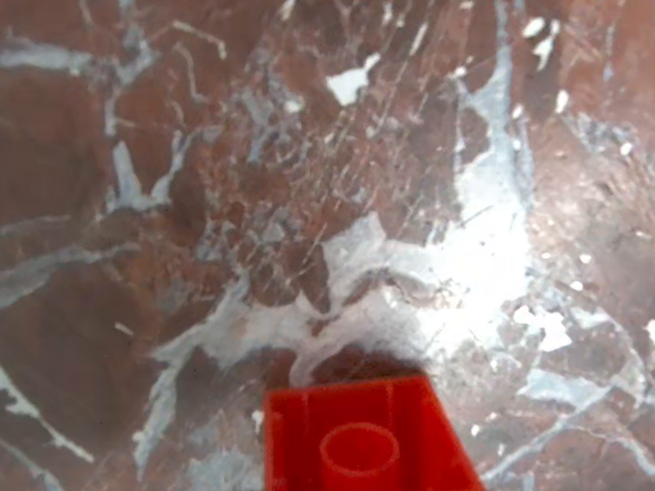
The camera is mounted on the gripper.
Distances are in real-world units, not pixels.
> Length of the straight line joining the spot at pixel <607, 0> and the spot at pixel <178, 266>?
8 cm
> Distance from the spot at pixel <341, 119> to the spot at pixel <119, 81>?
4 cm
> the depth at the spot at pixel <178, 266>?
10 cm
